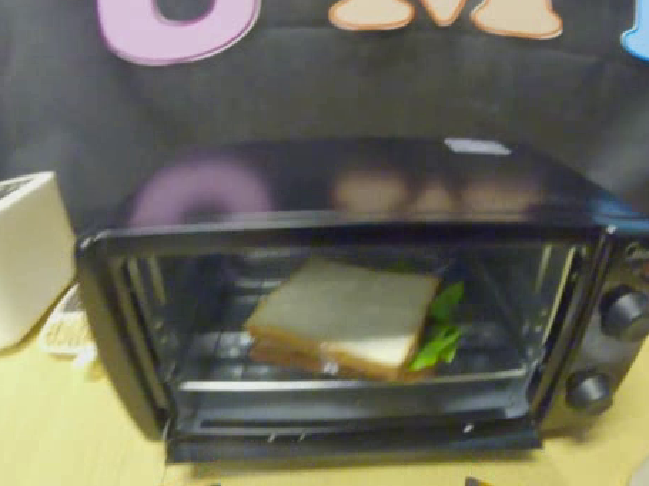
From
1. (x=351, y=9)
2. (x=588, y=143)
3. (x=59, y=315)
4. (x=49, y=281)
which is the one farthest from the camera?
(x=588, y=143)

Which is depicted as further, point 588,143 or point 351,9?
point 588,143

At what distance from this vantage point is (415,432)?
28.6cm

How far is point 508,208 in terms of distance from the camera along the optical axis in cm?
23.1

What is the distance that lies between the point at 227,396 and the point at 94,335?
107 mm

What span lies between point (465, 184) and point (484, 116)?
1.534 ft

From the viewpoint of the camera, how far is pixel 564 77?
631 millimetres

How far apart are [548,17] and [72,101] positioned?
29.64 inches

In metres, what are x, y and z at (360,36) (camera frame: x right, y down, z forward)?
(0.047, -0.348, 0.618)

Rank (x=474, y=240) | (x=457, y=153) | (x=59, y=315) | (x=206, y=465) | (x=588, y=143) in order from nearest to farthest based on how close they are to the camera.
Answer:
(x=474, y=240)
(x=206, y=465)
(x=457, y=153)
(x=59, y=315)
(x=588, y=143)

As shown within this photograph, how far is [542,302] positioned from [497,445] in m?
0.117

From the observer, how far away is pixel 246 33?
61.7cm

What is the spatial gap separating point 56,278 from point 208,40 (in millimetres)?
435

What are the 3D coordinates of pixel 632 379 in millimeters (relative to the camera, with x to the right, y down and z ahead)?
(300, 141, 364)

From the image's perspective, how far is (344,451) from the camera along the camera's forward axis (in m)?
0.277

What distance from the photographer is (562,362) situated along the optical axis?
0.865 ft

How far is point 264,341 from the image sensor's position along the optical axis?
0.286 metres

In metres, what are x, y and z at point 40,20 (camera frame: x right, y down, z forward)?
(-0.465, -0.446, 0.580)

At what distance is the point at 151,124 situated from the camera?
679 millimetres

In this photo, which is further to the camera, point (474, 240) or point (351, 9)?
point (351, 9)

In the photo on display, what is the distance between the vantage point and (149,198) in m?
0.265

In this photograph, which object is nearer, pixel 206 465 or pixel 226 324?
pixel 206 465

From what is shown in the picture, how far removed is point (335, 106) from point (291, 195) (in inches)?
18.35
